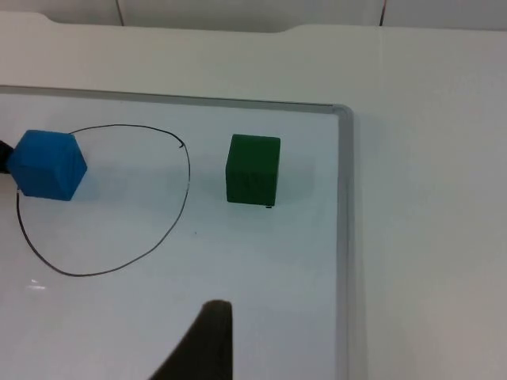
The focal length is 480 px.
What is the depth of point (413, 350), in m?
0.390
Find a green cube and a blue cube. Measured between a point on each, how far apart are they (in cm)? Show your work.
Green cube: at (252, 169), depth ≈ 45.0 cm
Blue cube: at (50, 164), depth ≈ 45.5 cm
Difference in the image plane ≈ 18.9 cm
Depth difference = 45.5 − 45.0 = 0.5 cm
Distance = √(difference in the image plane² + depth difference²) = √(18.9² + 0.5²) = 18.9 cm
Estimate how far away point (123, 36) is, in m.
0.703
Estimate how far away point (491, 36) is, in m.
0.689
